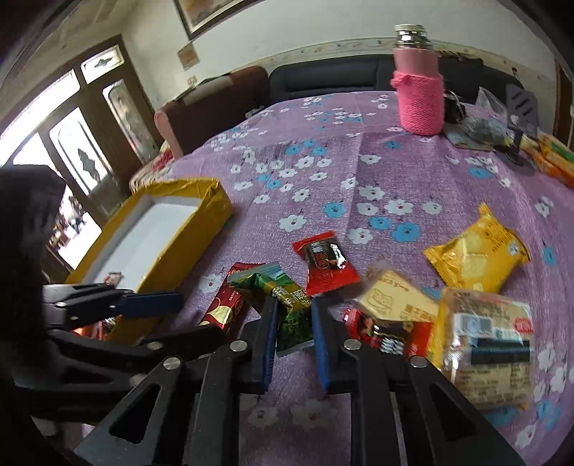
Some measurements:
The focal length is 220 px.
pink knit-sleeved bottle position in the image: (419, 93)
the tan packet seen at (398, 297) distance from viewpoint: 13 cm.
pixel of the dark sofa: (323, 79)
yellow packet position in the image: (477, 251)
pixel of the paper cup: Paper cup not visible.
